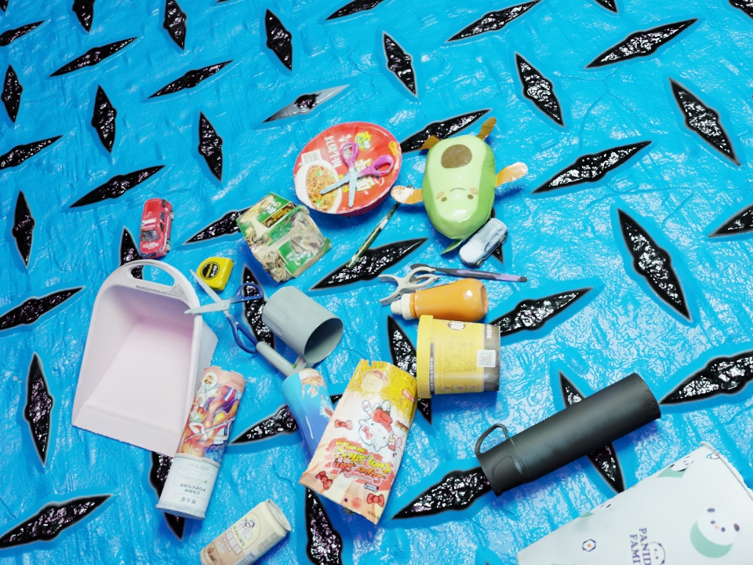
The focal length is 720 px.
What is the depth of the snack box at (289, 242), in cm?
120.2
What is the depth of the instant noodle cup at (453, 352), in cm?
102.3
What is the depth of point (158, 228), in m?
1.280
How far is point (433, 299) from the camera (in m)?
1.068
